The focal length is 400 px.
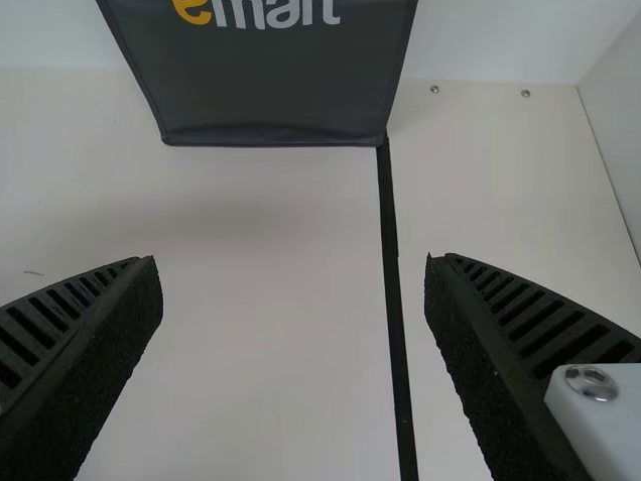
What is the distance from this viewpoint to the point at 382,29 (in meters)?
0.38

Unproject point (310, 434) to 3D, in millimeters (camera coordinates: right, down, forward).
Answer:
(-9, 190, 387)

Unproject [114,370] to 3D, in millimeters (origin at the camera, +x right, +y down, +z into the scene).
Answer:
(-46, 29, 89)

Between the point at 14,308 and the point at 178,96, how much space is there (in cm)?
42.4

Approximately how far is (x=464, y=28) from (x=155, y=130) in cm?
43.5

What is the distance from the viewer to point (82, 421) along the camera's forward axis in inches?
2.98

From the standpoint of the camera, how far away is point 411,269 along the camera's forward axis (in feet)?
1.53

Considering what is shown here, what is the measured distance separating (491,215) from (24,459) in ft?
1.70

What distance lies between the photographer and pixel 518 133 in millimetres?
561

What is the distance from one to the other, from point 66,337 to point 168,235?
1.358 feet

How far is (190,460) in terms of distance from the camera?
0.37m

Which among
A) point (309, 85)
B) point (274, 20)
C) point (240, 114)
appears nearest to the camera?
point (274, 20)

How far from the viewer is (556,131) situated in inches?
22.30

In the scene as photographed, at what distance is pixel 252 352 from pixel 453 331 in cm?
35.2

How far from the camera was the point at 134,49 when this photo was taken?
397 millimetres

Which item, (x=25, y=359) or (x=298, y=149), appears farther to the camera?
(x=298, y=149)

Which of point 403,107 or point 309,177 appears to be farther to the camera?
point 403,107

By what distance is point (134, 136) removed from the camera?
52.9 centimetres

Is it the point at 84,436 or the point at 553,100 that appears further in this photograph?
the point at 553,100

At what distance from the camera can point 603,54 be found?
552mm

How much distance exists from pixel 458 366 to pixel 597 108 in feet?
2.08

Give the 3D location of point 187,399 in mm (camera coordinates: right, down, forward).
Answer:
(-133, 160, 395)

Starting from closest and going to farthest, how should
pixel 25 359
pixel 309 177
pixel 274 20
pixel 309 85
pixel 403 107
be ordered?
pixel 25 359 → pixel 274 20 → pixel 309 85 → pixel 309 177 → pixel 403 107
